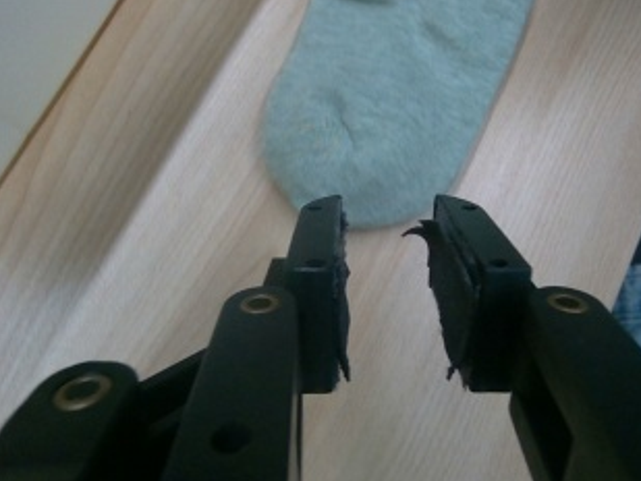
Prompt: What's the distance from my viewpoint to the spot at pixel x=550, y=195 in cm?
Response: 17.0 cm

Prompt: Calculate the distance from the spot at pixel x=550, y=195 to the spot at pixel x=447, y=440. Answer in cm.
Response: 10.1 cm

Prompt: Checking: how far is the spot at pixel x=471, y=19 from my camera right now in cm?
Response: 17.5 cm

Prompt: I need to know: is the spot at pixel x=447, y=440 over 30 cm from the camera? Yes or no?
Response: No

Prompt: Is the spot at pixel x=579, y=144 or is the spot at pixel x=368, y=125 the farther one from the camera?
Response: The spot at pixel x=579, y=144

